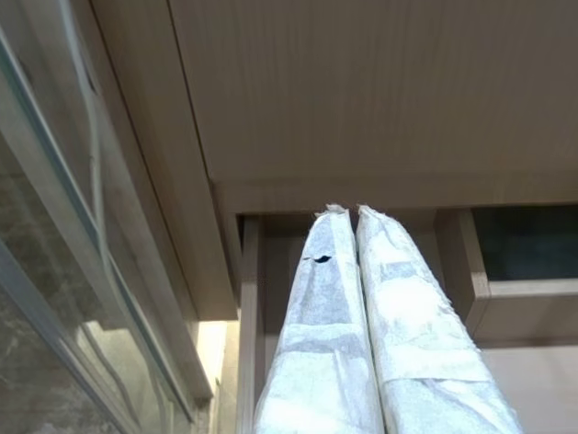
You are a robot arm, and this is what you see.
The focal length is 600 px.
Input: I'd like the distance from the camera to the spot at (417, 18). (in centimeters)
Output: 50.4 cm
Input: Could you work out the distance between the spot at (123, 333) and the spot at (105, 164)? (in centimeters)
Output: 19.1 cm
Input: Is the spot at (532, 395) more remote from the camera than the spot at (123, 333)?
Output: yep
